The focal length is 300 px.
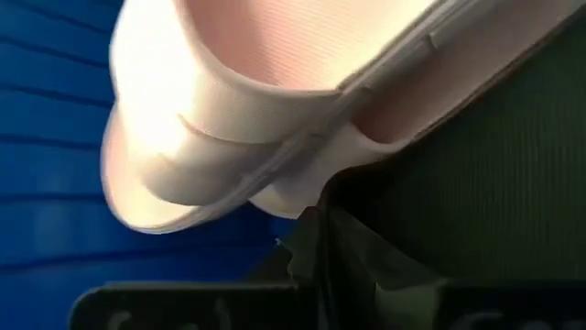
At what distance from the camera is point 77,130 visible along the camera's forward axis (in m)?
0.170

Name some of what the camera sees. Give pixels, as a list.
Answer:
- pink slide [274, 92]

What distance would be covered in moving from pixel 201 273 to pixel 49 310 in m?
0.069

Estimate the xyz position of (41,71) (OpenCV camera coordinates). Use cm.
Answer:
(-14.9, -5.7, 17.3)

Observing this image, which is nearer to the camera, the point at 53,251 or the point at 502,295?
the point at 502,295

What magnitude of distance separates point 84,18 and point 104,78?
0.167 ft

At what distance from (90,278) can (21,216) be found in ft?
0.140

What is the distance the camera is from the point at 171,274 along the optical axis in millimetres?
165

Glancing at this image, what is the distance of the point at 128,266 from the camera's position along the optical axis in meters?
0.155

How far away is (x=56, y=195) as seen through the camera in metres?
0.150

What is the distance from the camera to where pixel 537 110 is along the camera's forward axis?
0.357ft

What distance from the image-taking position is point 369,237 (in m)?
0.079

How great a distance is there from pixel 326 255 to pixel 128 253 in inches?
4.80

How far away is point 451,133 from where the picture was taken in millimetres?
124

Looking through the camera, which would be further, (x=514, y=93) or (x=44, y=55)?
(x=44, y=55)

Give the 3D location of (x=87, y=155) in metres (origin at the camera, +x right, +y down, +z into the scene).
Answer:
(-0.118, -0.007, 0.167)

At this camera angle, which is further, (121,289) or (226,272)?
(226,272)

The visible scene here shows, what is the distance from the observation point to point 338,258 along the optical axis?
0.082 metres
